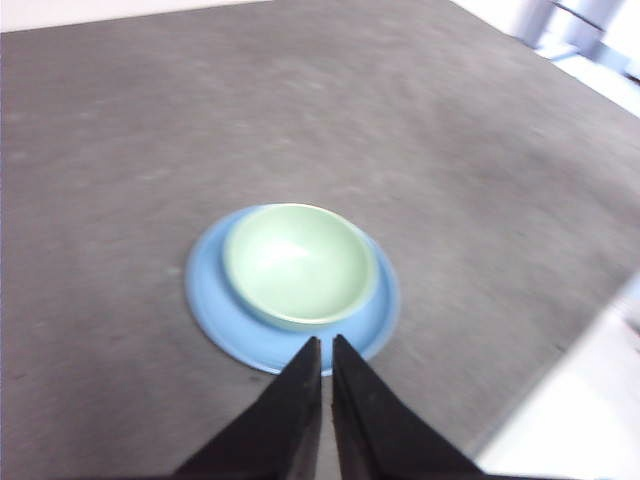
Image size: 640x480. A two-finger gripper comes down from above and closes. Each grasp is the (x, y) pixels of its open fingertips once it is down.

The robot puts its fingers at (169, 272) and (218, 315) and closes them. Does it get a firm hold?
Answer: No

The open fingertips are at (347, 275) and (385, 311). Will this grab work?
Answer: No

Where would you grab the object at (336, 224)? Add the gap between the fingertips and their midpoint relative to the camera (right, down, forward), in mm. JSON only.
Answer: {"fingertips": [[223, 324], [274, 274]], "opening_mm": 74, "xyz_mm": [-73, 54, 428]}

